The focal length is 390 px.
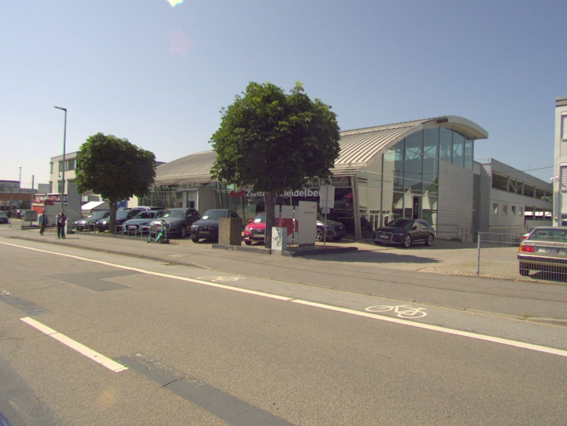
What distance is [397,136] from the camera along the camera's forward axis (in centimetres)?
2387

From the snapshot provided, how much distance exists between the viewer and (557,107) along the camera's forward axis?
23.6 m

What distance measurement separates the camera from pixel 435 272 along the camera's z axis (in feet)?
34.9

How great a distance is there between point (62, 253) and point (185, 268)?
21.5 ft

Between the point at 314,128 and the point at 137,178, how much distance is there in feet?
48.9

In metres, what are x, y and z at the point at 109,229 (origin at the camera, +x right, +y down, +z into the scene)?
(-11.44, 1.06, 25.98)

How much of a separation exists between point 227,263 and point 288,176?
553cm

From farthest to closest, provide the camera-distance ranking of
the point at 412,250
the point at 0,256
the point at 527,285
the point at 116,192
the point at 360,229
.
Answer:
the point at 116,192, the point at 360,229, the point at 412,250, the point at 0,256, the point at 527,285

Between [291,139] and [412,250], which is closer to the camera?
[291,139]

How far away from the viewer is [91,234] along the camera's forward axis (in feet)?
85.5

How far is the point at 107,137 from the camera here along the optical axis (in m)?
24.1

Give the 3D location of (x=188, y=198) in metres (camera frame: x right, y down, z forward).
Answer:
(-7.81, -1.14, 32.46)

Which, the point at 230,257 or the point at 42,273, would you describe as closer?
the point at 42,273

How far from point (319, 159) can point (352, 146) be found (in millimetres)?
9991

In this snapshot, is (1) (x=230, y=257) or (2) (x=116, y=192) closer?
(1) (x=230, y=257)

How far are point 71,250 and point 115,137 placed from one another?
9.09 meters

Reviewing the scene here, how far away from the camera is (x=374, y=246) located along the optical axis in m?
20.2

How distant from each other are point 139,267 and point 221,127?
596cm

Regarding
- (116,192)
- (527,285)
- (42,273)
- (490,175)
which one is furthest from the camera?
(490,175)

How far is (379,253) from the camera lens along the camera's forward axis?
16.9m

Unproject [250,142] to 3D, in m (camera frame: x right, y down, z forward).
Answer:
(-1.21, -2.55, 14.48)

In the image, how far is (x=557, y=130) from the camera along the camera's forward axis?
23603 millimetres

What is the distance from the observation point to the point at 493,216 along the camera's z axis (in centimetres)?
4185
